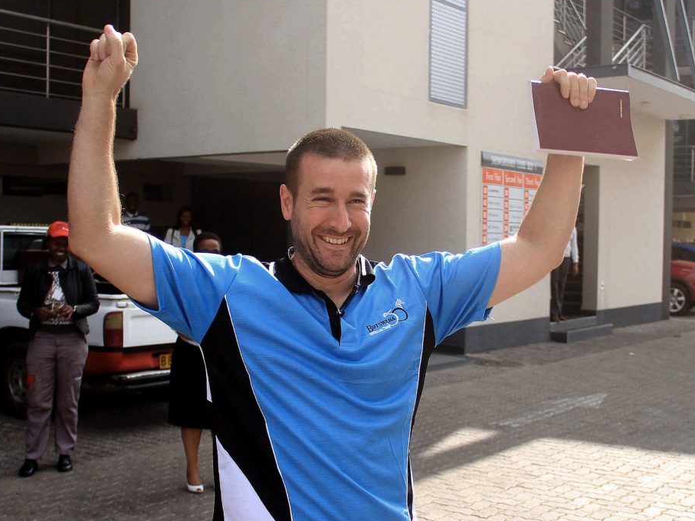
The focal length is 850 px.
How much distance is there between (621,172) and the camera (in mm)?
16791

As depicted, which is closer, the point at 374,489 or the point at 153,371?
the point at 374,489

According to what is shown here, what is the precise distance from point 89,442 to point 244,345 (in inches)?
240

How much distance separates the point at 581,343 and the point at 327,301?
43.0ft

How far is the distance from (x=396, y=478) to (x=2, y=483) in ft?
16.8

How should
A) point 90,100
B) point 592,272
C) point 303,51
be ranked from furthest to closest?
point 592,272 > point 303,51 > point 90,100

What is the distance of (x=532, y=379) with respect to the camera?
36.3 feet

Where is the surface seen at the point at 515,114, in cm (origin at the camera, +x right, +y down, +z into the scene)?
(266, -231, 1354)

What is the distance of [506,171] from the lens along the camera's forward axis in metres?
13.3

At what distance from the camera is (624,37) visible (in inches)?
748

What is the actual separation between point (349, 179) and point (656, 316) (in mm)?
17627

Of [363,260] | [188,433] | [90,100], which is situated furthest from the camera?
[188,433]

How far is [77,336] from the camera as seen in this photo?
6.93 m

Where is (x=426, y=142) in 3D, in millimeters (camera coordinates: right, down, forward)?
(1127, -1680, 12211)

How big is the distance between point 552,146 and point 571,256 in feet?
42.9

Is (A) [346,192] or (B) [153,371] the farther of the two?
(B) [153,371]

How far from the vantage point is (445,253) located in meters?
2.65

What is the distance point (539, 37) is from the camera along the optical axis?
552 inches

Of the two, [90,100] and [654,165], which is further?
[654,165]

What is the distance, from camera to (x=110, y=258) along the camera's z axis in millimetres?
2025

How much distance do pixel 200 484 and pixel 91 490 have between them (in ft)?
2.66

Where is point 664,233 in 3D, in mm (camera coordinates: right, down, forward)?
(6910, -592, 18615)

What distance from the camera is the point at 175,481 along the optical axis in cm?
646
